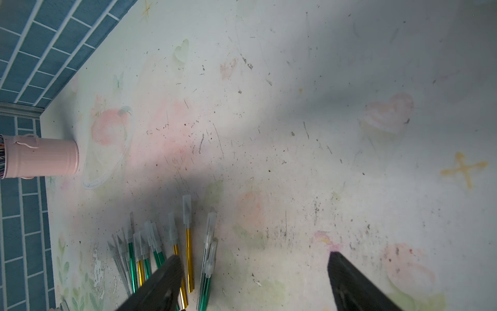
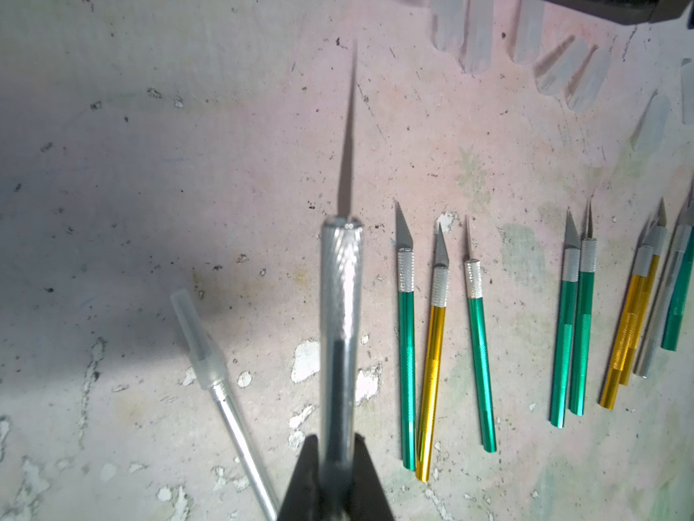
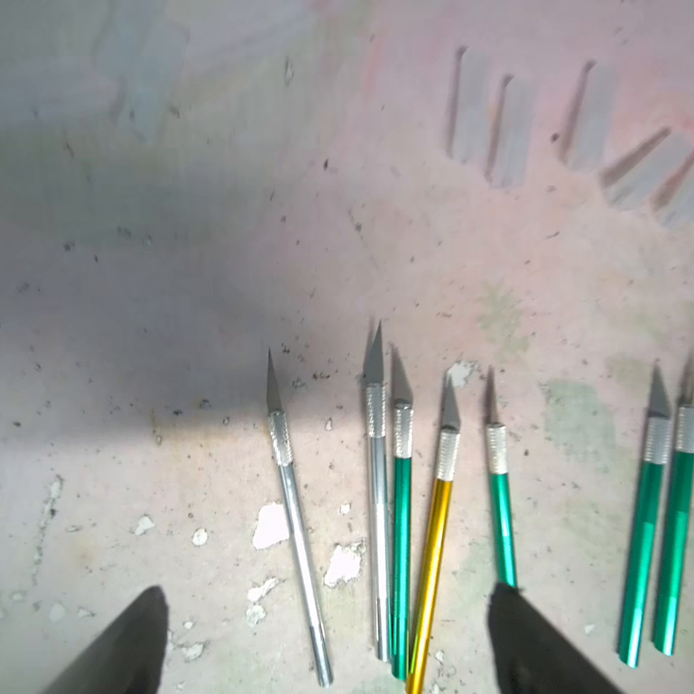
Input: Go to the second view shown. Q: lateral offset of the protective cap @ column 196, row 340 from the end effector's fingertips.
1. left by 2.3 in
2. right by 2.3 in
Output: 1.
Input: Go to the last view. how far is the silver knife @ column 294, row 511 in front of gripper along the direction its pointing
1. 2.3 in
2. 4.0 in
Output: 1.
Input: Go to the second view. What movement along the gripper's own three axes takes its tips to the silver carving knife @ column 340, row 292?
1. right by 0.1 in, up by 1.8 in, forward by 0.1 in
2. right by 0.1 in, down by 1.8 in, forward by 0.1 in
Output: 1.
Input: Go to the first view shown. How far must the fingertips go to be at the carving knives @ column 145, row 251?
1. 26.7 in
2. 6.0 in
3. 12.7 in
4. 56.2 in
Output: 3.
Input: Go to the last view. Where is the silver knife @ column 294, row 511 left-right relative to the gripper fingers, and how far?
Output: Left by 0.5 in.
